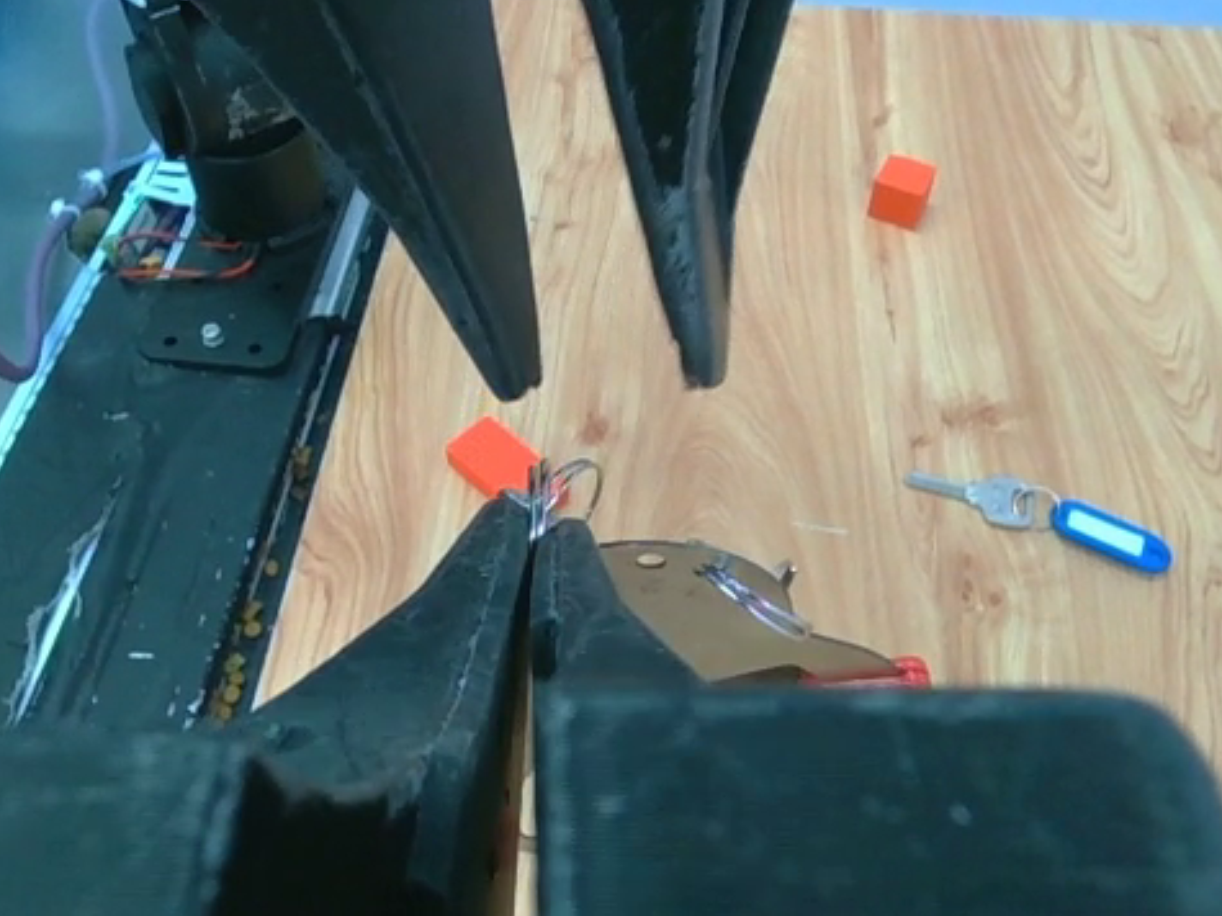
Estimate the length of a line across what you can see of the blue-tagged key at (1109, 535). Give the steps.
Physical size ≈ 4.9 cm
Edges: (1053, 511), (1171, 562)
Apparent size = √((1171 - 1053)² + (562 - 511)²) = 129 px
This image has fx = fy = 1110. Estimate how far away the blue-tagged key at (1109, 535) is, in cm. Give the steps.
Distance = focal length × physical size / apparent size = 1110 × 4.9 / 129 = 42.2 cm
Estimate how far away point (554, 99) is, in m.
0.63
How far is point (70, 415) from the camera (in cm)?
48.8
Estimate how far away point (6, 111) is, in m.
0.62
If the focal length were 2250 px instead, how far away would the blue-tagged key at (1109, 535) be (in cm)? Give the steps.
Distance = focal length × physical size / apparent size = 2250 × 4.9 / 129 = 85.5 cm
